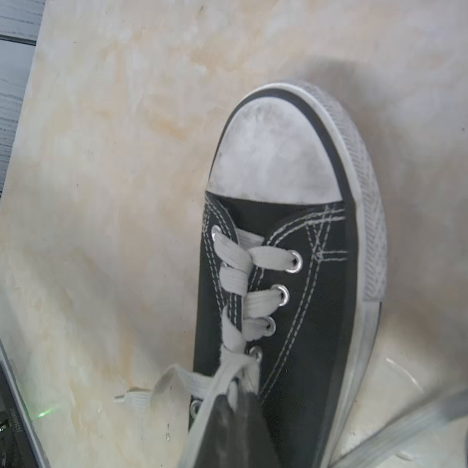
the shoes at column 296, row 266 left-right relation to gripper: right
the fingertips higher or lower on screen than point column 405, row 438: higher
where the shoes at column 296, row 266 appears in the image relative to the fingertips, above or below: above
